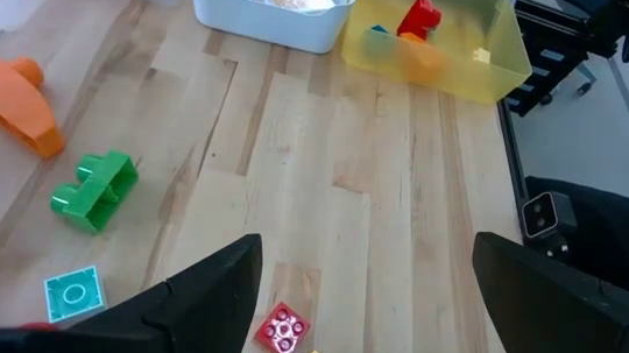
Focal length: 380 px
To bring the orange block at pixel (x=1, y=83) to the red block at pixel (x=283, y=329), is the motion to the right or to the left in the image?
=> right
To put the small blue square plastic block at pixel (x=73, y=294) where the red block at pixel (x=283, y=329) is, should it go right or left in the photo?
=> right
Which vertical image direction should the gripper follow to line up with the red block at pixel (x=283, y=329)?
=> down
which way vertically in the image should the gripper go to back away from the small blue square plastic block at pixel (x=73, y=294), down or up?
=> up
